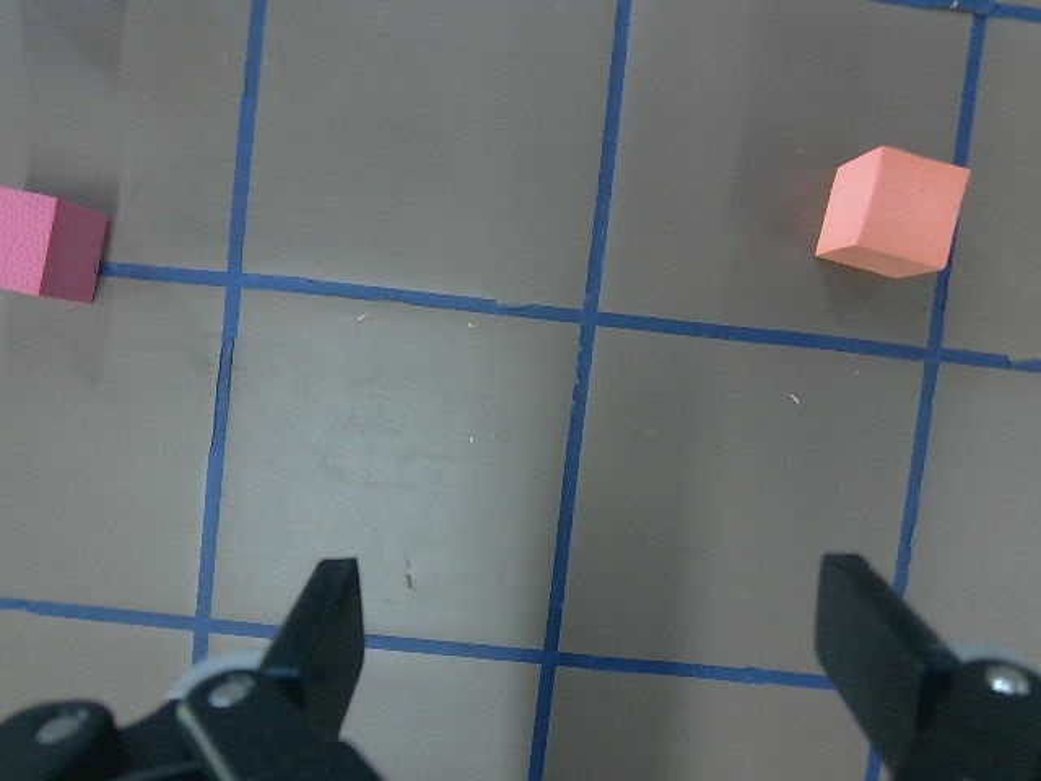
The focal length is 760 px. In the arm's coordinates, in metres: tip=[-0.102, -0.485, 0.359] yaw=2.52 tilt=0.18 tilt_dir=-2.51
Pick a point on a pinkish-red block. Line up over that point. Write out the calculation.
Pinkish-red block: pixel (52, 236)
Where the gripper would land: (534, 427)
Offset right in the picture ≈ -0.286 m
Offset up in the picture ≈ 0.123 m
Picture right, in the arm's axes = (cos(yaw), sin(yaw)) = (cos(2.52), sin(2.52)) = (-0.813, 0.582)
Picture up, in the arm's axes = (-sin(yaw), cos(yaw)) = (-0.582, -0.813)
Move = offset right × picture right + offset up × picture up = -0.286 × (-0.813, 0.582) + 0.123 × (-0.582, -0.813) = (0.161, -0.266) m
Target = tip + move = (-0.102, -0.485) + (0.161, -0.266) = (0.059, -0.751) m
Length of the move = √(0.161² + (-0.266)²) = 0.311 m
Lined up before the move (within 0.02 m)? 0.311 ≥ 0.02, so no
